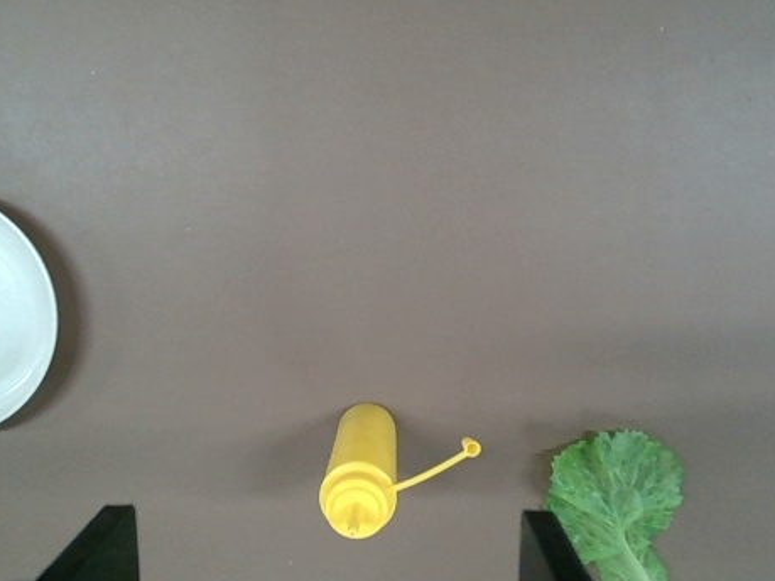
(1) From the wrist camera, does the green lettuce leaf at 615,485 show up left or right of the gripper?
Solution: Right.
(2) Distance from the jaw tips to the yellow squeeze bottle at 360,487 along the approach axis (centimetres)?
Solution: Approx. 22 centimetres.
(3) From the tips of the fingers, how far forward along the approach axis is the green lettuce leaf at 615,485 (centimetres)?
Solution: Approx. 34 centimetres.
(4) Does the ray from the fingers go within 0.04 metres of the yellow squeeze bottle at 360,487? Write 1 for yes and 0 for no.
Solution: 0
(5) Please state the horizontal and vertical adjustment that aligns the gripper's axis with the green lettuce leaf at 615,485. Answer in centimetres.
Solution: 20 centimetres right, then 14 centimetres down.
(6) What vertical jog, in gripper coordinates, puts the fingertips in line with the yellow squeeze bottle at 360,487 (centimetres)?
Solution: 9 centimetres down.
